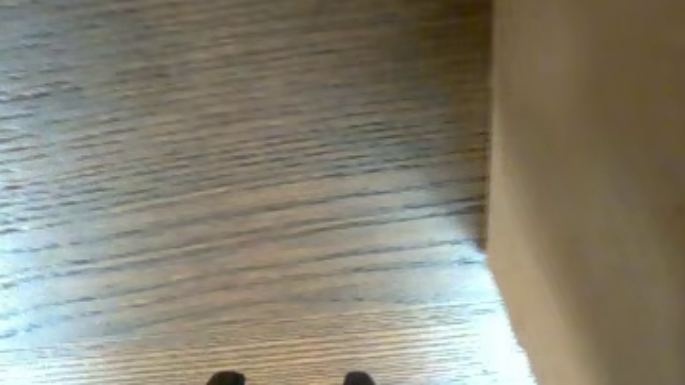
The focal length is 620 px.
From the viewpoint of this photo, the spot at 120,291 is 13.6 cm away.
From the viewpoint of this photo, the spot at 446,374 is 17.0 cm away.
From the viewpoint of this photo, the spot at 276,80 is 10.7 cm away.
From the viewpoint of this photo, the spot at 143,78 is 10.4 cm away.
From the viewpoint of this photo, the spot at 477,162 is 12.4 cm away.
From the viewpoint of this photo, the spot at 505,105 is 11.1 cm away.
